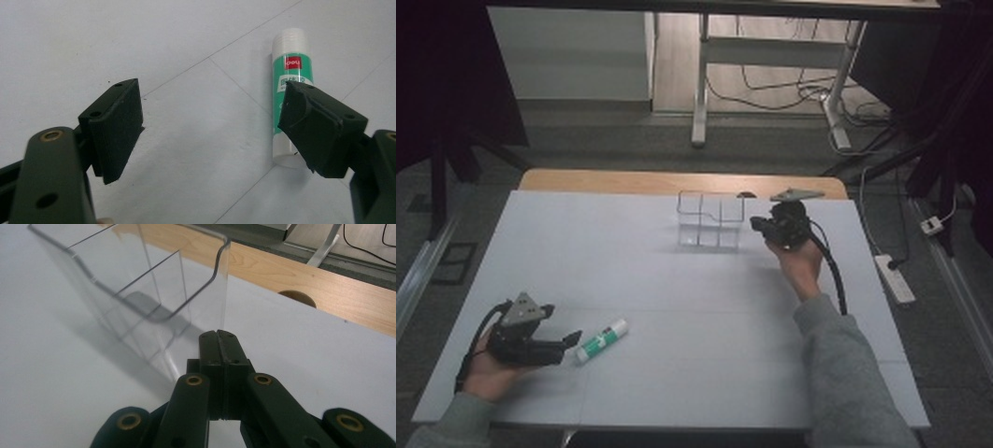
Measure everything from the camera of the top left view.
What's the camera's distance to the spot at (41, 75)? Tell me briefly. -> Estimated at 15.3 cm.
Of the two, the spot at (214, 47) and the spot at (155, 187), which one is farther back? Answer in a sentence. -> It's the spot at (214, 47).
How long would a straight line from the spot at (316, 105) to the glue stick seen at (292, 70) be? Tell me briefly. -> Looks like 5.6 cm.
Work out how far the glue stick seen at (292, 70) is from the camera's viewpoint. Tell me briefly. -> Close to 12.8 cm.
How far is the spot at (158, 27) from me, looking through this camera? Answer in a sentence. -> It's about 18.0 cm away.
